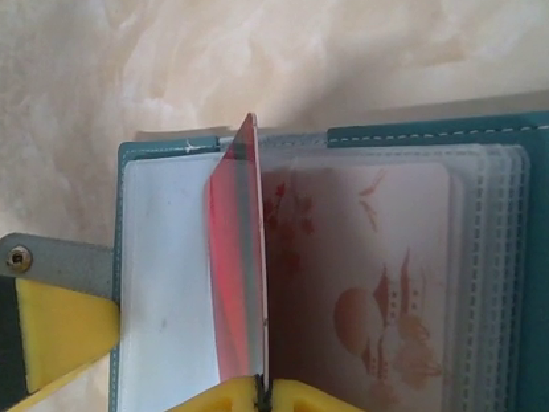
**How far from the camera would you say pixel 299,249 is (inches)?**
about 4.3in

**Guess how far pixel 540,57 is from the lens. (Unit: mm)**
about 89mm

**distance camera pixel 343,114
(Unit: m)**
about 0.120m

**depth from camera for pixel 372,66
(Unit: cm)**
about 11.5cm

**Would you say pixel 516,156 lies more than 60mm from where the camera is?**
yes

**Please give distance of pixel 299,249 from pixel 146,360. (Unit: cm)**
about 8.4cm

